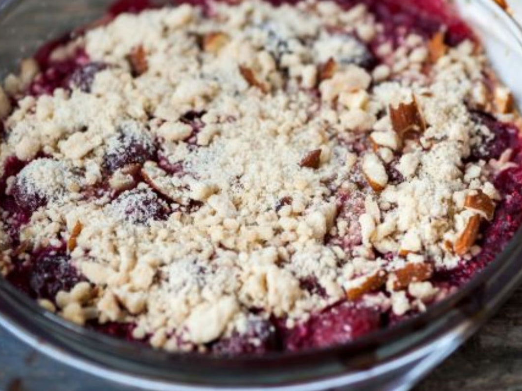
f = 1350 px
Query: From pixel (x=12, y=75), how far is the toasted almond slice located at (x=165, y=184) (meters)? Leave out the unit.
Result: 0.094
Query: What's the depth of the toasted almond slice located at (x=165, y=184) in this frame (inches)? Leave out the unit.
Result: 17.8
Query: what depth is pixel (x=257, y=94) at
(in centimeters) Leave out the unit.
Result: 48.7
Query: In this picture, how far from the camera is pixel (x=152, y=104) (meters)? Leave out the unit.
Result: 0.481
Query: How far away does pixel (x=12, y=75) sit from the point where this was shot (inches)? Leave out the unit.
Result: 20.0
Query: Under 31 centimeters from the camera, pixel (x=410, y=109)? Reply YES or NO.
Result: NO.
